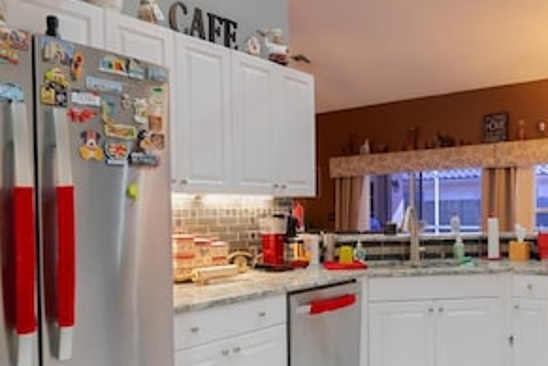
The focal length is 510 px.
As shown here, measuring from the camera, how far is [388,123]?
854 cm

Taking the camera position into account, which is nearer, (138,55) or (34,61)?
(34,61)

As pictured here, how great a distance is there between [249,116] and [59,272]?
1792 mm

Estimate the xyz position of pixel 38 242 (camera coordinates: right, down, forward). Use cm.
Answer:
(-65, 18, 158)

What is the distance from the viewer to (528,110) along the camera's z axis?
687 centimetres

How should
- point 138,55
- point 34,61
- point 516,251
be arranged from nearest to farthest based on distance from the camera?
point 34,61 < point 138,55 < point 516,251

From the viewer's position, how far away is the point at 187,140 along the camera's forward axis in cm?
285

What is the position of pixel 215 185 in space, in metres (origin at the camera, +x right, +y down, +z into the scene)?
(-0.30, 0.03, 2.97)

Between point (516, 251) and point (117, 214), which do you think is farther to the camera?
point (516, 251)

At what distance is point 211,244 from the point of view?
299 cm

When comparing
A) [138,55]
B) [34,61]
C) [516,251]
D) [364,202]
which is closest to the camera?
[34,61]

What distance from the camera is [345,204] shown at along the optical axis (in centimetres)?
899

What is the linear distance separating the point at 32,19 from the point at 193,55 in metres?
0.78

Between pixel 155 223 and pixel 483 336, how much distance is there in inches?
87.4

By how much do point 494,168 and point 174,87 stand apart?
5748mm

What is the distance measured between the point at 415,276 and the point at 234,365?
1251mm

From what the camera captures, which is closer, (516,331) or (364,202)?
(516,331)

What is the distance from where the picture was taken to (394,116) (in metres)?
8.48

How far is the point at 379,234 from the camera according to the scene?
3674mm

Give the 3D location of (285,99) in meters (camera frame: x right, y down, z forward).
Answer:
(0.10, -0.54, 3.39)

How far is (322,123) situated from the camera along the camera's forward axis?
31.3 ft

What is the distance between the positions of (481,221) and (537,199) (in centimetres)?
89

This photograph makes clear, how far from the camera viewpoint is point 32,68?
161 centimetres
